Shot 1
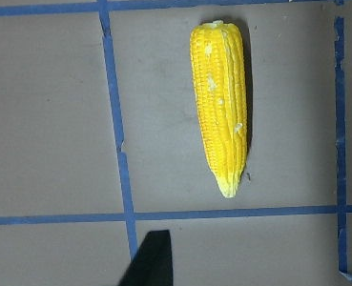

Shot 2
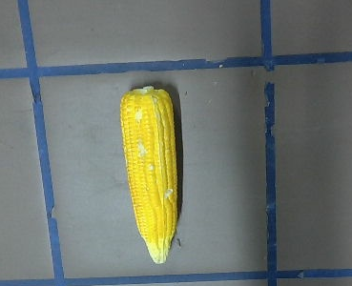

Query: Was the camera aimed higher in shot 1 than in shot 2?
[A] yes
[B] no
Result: [B]
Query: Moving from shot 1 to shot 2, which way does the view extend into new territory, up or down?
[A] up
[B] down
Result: [A]
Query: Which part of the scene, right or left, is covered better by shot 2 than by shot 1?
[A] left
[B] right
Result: [B]
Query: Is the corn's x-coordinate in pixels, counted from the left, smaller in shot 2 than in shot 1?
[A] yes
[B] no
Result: [A]
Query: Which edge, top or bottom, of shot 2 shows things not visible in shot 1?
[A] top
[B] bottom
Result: [A]
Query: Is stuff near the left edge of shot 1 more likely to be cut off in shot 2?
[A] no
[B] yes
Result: [B]
